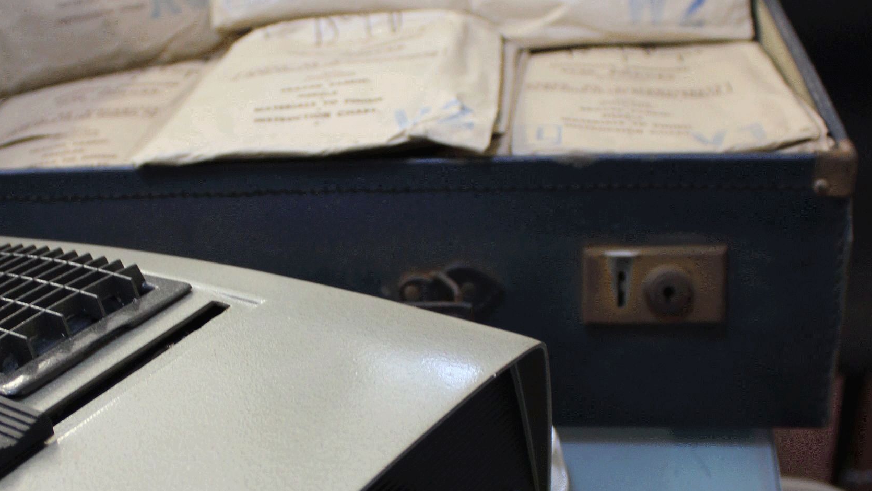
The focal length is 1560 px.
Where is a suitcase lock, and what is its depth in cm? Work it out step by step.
Pixel: (653, 284)
Edges: (582, 287), (723, 282)
Size in the image = sqrt((723 - 582)^2 + (287 - 282)^2) = 141 px
Actual size ≈ 5.5 cm
Distance = focal length * actual size / size in the image = 1560 * 5.5 / 141 = 60.9 cm
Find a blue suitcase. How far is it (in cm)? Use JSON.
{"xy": [435, 228], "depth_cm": 61.9}
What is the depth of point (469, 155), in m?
0.606
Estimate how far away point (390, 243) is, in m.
0.628
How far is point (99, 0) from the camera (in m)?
0.802
